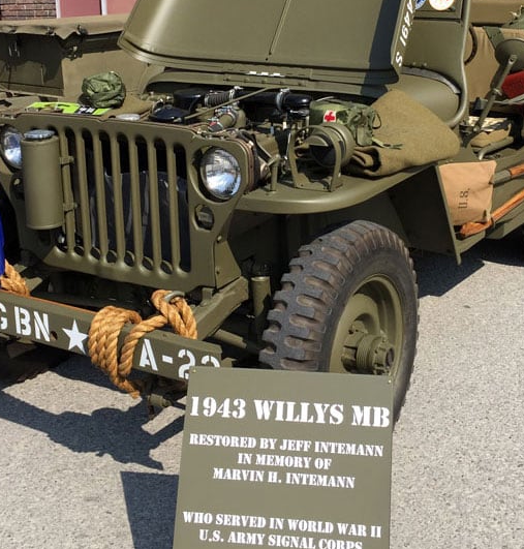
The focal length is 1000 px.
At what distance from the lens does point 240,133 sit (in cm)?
359

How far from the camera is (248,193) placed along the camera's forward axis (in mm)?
3422

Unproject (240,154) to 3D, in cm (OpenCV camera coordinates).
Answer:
(-7, -40, 334)

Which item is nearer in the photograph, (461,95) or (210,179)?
(210,179)

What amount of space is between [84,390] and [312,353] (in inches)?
60.3

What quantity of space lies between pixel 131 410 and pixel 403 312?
1.26 metres

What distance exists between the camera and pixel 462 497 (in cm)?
359

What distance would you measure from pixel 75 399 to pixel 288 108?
160 cm

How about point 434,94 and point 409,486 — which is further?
point 434,94

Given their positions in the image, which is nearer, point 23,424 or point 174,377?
point 174,377

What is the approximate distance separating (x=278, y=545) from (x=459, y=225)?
84.9 inches

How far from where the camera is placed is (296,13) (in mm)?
4614

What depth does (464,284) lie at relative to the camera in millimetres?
5767

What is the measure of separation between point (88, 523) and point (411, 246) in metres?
1.89

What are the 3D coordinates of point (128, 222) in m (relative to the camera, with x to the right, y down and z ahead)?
(-0.50, -0.19, 3.75)

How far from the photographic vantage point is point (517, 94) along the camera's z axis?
5.59 m

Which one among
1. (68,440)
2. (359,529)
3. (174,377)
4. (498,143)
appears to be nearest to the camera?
(359,529)

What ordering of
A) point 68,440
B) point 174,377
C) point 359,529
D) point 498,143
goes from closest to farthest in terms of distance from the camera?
point 359,529 < point 174,377 < point 68,440 < point 498,143

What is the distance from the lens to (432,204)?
420 cm

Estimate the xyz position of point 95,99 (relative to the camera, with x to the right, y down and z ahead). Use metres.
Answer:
(-0.72, -0.76, 4.33)

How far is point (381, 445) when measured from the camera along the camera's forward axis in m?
2.75

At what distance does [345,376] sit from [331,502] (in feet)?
1.14

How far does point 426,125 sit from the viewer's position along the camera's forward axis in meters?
3.92
